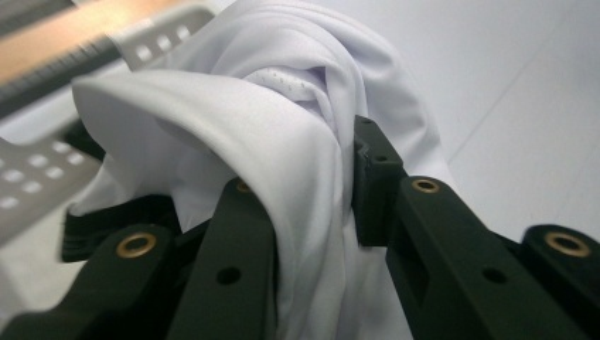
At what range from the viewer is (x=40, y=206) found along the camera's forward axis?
21.0 cm

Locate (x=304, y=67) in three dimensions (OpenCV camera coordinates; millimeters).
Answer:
(2, -34, 101)

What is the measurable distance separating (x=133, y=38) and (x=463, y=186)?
0.265 meters

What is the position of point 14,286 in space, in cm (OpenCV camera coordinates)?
(-17.8, 7.3, 19.1)

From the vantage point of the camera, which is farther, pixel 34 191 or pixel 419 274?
pixel 34 191

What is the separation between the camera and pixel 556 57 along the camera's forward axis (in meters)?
0.341

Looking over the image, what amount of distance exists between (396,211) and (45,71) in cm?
19.9

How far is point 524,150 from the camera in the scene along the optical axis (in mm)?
278

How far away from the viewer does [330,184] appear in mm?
87

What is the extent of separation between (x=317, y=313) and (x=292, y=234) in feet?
0.079

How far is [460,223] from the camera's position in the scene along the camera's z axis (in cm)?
6.7

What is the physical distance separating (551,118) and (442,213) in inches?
12.57

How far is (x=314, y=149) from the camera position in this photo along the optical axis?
0.087 meters

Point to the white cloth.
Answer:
[269, 128]

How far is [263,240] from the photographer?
6.3 centimetres

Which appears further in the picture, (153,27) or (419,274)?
(153,27)

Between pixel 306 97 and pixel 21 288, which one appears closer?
pixel 306 97

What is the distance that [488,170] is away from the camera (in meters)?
0.265
